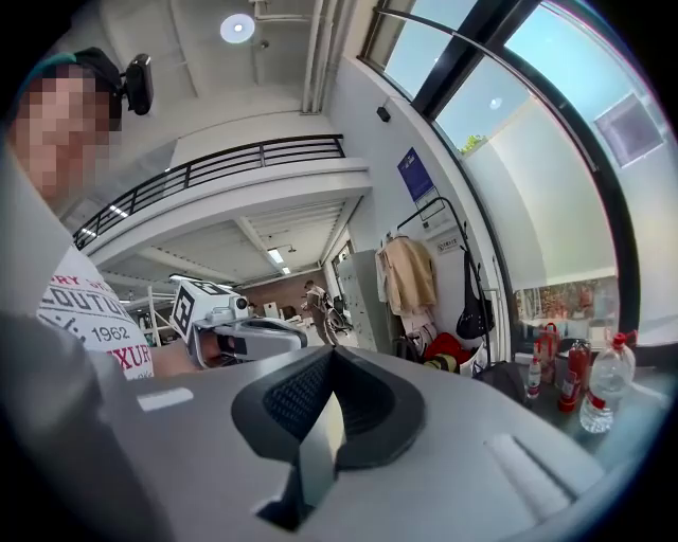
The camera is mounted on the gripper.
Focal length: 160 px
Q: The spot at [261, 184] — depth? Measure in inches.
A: 72.4 inches.
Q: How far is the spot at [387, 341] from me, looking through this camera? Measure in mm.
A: 2319 millimeters.
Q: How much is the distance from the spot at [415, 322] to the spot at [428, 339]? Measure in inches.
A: 8.6 inches.
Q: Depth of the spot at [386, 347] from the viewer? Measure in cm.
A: 230.2 centimeters.
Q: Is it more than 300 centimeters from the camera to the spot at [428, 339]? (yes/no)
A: No.
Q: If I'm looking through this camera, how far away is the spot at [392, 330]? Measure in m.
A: 1.807 meters.
